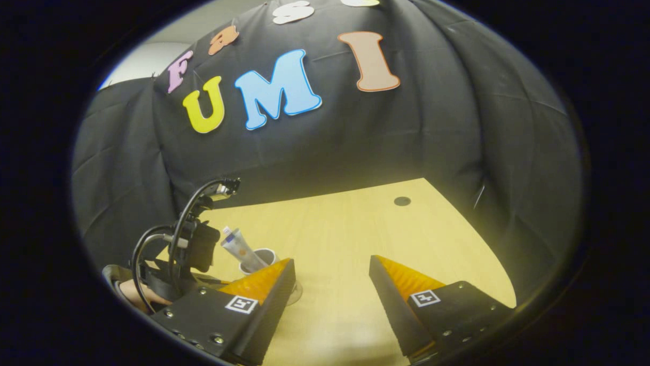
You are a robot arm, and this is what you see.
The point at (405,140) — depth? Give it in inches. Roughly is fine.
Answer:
21 inches.
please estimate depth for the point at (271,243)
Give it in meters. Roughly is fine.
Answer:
0.45 meters.
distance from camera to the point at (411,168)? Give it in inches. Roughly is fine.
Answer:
22 inches.
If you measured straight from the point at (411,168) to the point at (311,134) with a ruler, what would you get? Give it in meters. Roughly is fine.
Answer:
0.39 meters.
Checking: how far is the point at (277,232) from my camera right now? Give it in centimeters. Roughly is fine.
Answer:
50 centimeters.
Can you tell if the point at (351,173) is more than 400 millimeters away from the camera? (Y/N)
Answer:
Y.
